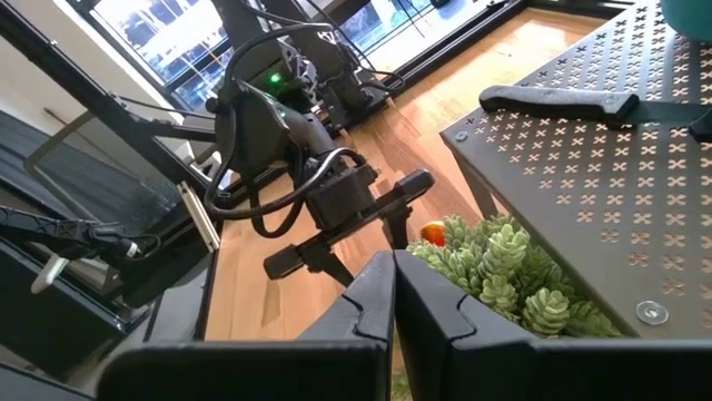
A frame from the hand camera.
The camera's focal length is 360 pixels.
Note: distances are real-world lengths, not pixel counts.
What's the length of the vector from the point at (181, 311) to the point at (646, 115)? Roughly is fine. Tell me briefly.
Just about 257 centimetres.

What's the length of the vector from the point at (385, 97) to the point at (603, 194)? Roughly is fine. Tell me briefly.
Just about 55 centimetres.

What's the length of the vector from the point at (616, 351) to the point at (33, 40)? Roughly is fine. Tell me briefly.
Just about 76 centimetres.

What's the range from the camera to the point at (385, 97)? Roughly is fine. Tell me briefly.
Looks like 69 centimetres.

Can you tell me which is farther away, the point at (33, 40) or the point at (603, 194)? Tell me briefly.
The point at (33, 40), it's more distant.

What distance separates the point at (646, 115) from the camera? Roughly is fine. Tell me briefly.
The point at (646, 115) sits about 20 centimetres away.

